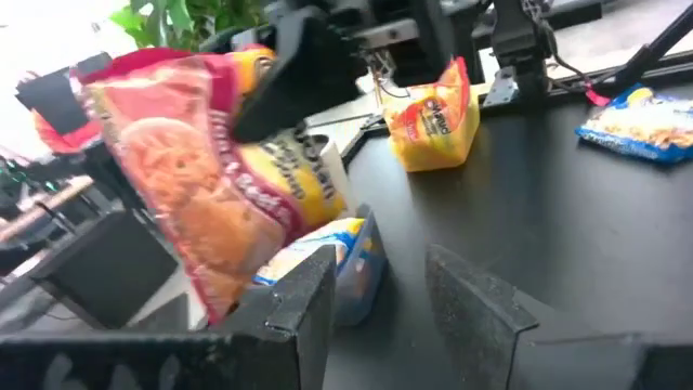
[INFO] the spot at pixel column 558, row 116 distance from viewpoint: 0.57 m.
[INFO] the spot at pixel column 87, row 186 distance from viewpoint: 2.38 m.
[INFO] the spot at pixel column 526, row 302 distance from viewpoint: 0.07 m.
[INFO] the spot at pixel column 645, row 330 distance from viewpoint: 0.28 m.
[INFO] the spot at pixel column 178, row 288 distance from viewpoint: 2.33 m.
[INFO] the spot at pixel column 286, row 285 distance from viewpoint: 0.08 m.
